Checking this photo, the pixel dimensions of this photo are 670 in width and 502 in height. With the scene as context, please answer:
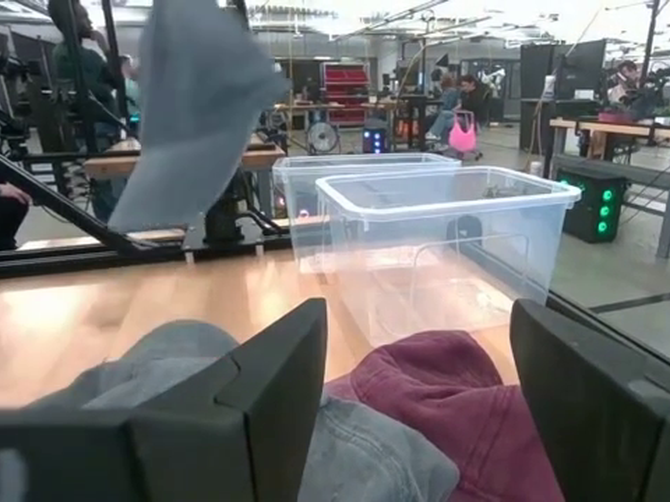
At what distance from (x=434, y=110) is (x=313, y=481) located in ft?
15.281

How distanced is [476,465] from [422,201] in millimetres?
381

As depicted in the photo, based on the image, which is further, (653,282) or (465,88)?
(465,88)

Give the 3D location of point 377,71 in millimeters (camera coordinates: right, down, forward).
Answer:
(428, -1770, 4453)

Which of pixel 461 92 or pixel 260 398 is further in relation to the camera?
pixel 461 92

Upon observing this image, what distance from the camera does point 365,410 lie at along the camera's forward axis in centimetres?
26.9

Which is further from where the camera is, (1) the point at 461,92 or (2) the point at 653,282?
(1) the point at 461,92

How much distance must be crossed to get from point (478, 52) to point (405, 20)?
2.565 feet

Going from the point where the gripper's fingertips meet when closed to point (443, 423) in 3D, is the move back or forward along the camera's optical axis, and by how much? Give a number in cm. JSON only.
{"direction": "forward", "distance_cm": 18.3}

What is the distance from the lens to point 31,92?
2314 millimetres

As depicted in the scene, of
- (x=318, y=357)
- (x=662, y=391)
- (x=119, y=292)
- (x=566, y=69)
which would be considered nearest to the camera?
(x=662, y=391)

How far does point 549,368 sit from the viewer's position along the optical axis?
8.4 cm

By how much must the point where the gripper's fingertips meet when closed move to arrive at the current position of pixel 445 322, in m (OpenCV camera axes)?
(0.096, 0.057, 0.359)

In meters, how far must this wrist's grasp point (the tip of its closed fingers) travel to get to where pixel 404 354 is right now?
0.264

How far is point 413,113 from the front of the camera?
450.3cm

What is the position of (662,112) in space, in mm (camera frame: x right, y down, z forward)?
(2236, -951, 2891)

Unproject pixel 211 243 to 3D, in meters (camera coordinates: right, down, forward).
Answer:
(-0.192, -0.012, 0.736)

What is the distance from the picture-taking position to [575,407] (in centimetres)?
7.6

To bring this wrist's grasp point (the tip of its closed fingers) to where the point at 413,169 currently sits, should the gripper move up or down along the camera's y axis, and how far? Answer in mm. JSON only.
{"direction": "up", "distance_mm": 125}

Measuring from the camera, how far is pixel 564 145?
11.652ft

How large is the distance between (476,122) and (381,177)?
4.379 meters

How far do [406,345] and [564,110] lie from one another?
154.05 inches

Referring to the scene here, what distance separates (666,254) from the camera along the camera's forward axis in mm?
2774

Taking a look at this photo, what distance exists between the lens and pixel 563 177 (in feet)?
10.782

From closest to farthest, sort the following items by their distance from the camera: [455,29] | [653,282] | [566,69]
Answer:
[653,282]
[566,69]
[455,29]

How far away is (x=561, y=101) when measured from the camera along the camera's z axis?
11.842ft

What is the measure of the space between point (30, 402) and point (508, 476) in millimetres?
390
